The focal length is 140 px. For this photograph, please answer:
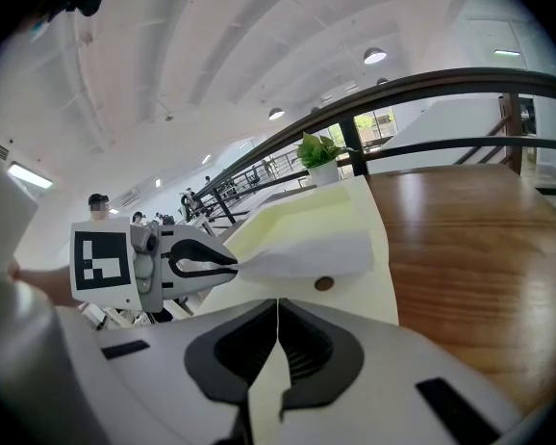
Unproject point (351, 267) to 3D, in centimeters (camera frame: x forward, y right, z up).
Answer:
(18.2, 10.1, -6.1)

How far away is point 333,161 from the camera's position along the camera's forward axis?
0.432 metres

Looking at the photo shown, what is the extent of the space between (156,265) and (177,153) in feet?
14.303

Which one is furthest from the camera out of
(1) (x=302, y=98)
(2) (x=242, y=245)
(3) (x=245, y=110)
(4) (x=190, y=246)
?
(1) (x=302, y=98)

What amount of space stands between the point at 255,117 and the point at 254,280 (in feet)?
17.686

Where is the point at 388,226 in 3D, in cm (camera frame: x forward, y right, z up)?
(22.0, 19.2, -0.6)

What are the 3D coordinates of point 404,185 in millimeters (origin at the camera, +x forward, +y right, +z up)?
(305, 328, 99)

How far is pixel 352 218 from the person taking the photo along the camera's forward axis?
273 mm

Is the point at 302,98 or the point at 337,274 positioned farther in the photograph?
the point at 302,98

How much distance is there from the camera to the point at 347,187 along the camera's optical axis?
0.297 m

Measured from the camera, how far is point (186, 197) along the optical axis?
1960 mm

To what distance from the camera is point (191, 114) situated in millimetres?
3054

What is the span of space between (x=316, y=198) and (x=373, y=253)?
0.225m

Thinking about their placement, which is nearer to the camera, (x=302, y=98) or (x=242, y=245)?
(x=242, y=245)

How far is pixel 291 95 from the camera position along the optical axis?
4300 millimetres

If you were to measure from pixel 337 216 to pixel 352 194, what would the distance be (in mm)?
64

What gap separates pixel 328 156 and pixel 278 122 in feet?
18.316

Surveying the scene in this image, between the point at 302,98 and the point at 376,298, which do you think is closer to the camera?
the point at 376,298

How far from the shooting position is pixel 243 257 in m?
0.339

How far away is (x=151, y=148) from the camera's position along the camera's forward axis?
271.7 centimetres

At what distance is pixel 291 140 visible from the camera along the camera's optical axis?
0.630 m

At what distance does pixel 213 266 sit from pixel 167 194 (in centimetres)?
553.8

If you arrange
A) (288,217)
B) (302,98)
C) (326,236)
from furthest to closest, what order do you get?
(302,98), (288,217), (326,236)
